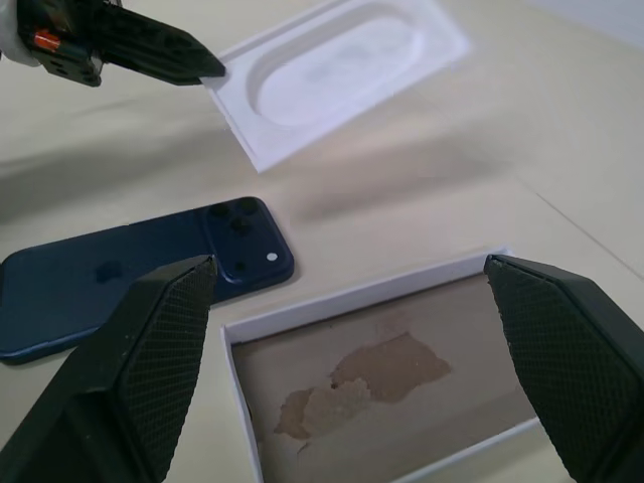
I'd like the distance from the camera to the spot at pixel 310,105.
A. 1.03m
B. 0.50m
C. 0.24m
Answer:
C.
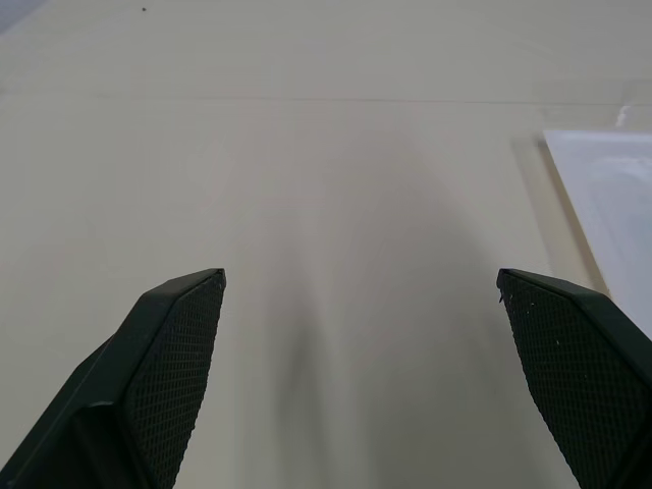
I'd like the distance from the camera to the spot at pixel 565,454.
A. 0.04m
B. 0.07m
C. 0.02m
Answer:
B.
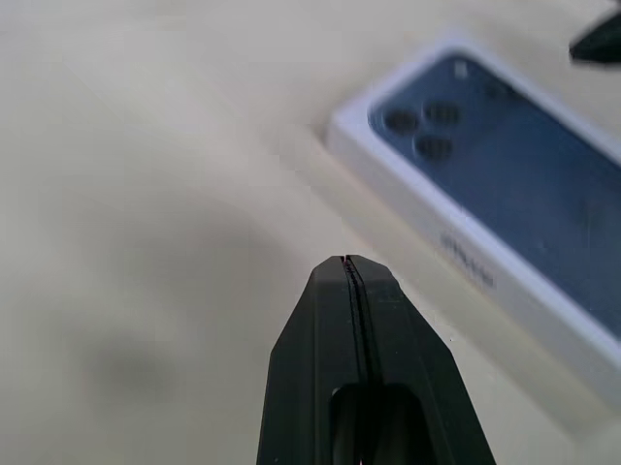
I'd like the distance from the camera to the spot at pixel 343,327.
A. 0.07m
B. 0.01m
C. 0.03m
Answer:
A.
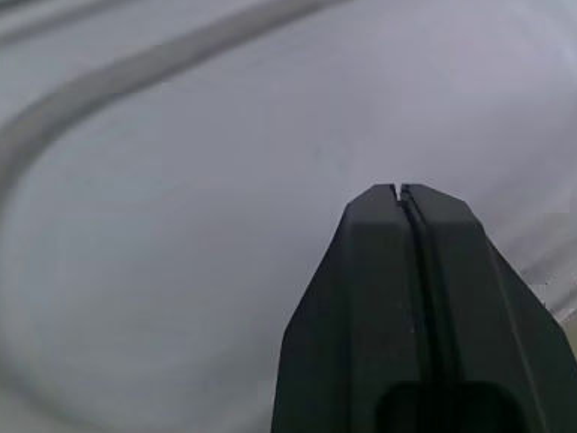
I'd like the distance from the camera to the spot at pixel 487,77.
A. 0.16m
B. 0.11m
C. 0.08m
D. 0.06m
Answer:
B.
